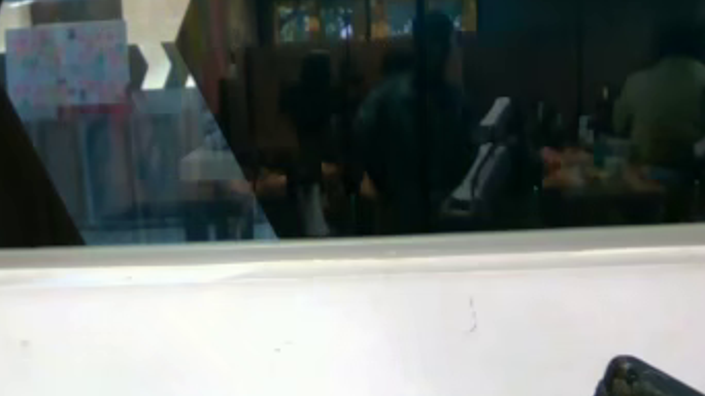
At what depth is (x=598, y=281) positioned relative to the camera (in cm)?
69.7

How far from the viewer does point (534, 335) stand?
705 millimetres

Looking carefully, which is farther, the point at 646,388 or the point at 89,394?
the point at 89,394

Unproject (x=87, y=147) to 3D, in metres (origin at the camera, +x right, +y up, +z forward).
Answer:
(-0.284, 0.054, 0.688)

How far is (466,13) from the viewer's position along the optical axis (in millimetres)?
681

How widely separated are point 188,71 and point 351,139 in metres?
0.184

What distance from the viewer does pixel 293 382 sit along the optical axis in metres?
0.701

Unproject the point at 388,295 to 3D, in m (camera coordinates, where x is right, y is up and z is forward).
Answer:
(0.033, -0.097, 0.688)

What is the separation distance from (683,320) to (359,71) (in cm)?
40.3

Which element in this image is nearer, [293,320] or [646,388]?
[646,388]

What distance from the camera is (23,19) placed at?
0.656m

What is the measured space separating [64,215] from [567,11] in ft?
1.853

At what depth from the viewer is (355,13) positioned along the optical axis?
2.217ft

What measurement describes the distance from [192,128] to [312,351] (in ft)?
0.858

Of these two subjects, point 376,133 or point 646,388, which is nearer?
point 646,388

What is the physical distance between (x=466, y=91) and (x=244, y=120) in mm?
230

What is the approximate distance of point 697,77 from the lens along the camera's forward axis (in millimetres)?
704

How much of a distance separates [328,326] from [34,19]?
0.443 metres

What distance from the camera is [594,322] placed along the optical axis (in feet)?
2.314

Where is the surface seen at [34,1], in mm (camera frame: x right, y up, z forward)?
(-333, 206, 653)

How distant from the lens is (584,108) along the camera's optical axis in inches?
27.78
